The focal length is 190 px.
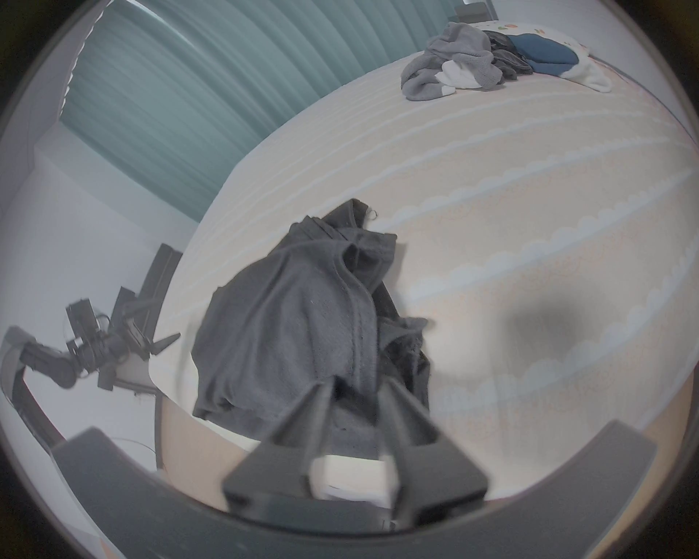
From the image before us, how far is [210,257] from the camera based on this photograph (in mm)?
425

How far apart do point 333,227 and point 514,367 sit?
0.20 metres

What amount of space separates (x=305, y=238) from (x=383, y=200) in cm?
9.9

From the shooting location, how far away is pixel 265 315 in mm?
179

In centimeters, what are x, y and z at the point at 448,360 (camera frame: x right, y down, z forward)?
(6.1, 4.9, 10.2)

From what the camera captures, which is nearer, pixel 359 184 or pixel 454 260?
pixel 454 260

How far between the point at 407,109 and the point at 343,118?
198 mm

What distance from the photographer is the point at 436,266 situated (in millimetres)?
132

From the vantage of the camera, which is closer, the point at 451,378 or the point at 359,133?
the point at 451,378

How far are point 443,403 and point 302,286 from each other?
0.479 feet

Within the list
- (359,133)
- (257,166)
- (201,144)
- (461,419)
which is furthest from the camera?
(201,144)

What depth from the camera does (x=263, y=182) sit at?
1.473 feet

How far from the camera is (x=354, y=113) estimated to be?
370mm

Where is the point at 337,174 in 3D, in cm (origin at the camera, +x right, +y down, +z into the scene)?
(-1.8, -15.7, 25.9)

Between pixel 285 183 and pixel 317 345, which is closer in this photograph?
pixel 317 345

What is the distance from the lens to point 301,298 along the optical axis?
0.560ft

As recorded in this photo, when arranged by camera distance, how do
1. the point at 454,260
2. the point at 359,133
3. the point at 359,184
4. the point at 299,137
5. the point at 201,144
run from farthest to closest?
the point at 201,144 → the point at 299,137 → the point at 359,133 → the point at 359,184 → the point at 454,260

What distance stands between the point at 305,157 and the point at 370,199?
27.7cm

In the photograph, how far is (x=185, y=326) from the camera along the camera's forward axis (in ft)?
1.17

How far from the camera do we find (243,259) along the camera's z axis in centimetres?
30.0

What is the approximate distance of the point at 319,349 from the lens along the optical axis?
144 millimetres

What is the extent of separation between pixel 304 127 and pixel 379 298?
71.0 centimetres

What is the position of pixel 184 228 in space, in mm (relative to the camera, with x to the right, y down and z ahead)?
(-2007, -641, 1803)
